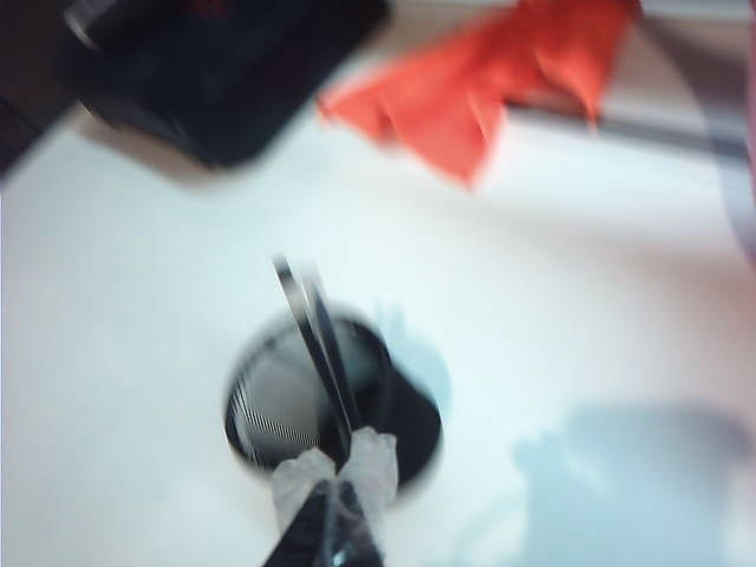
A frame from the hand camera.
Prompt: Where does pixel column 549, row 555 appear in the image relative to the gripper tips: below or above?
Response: below

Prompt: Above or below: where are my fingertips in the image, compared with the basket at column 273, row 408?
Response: below

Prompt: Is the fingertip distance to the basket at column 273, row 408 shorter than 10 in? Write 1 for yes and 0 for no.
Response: 1

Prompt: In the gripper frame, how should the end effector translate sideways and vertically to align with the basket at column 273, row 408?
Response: left: 2.0 in, down: 4.6 in

